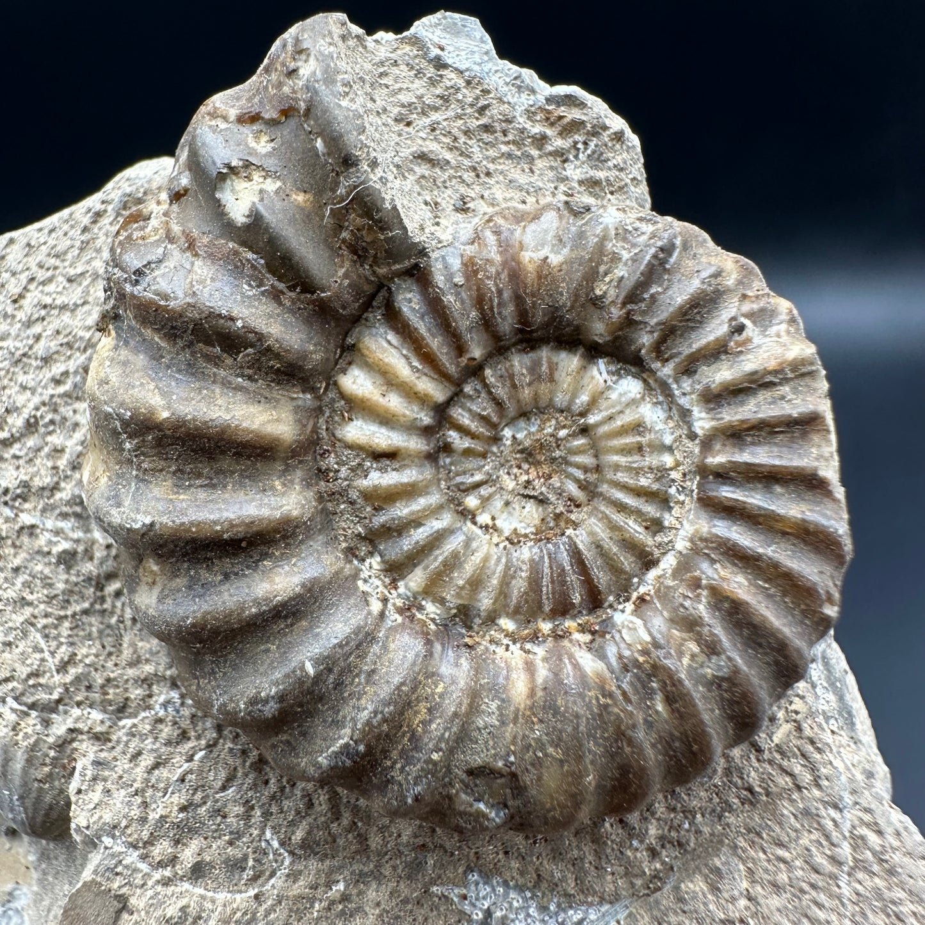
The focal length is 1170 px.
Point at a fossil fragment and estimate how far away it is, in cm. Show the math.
Pixel: (456, 480)
Opposite edges: (112, 280), (800, 675)
Apparent size = √((800 − 112)² + (675 − 280)²) = 793 px
Physical size ≈ 5.0 cm
Depth = focal length × physical size / apparent size = 1170 × 5.0 / 793 = 7.4 cm
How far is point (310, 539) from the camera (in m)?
0.072
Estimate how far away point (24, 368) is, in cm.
9.0
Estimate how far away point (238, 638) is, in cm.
7.1
